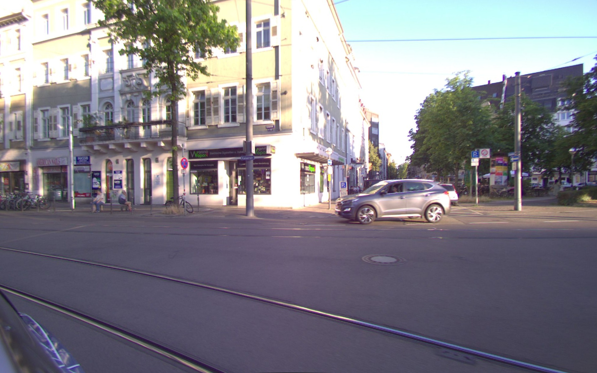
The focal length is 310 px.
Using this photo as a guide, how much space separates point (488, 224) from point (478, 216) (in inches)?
175

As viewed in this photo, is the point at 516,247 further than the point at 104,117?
No

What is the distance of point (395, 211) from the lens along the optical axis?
452 inches

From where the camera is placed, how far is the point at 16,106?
2691 centimetres

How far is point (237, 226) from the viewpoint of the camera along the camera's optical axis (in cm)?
1159

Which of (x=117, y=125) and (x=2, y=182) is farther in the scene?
(x=2, y=182)

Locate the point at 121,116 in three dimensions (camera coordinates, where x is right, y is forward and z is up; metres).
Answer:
(-12.74, 22.85, 4.95)

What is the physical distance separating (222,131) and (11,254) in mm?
14084

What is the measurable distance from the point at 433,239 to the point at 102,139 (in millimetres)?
24063

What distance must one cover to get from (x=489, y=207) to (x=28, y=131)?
1423 inches

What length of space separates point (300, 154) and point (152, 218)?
9.32 meters

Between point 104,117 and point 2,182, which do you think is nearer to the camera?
point 104,117

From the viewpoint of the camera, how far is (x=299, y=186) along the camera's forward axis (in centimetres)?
1987

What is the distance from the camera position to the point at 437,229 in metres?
10.3

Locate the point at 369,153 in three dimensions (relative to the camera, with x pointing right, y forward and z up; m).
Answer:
(17.30, 70.54, 7.07)

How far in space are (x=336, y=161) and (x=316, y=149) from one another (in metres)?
2.54

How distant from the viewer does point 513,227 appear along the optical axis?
10.4 m

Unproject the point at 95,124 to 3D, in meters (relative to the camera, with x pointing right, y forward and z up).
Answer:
(-14.92, 23.35, 4.43)

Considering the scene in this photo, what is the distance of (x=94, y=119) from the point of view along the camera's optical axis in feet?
76.1

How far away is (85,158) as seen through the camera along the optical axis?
2379 centimetres

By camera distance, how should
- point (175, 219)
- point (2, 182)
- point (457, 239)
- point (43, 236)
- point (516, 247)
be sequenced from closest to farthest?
point (516, 247) < point (457, 239) < point (43, 236) < point (175, 219) < point (2, 182)

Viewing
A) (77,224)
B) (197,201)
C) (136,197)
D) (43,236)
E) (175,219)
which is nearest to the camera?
(43,236)

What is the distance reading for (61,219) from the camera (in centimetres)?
1529
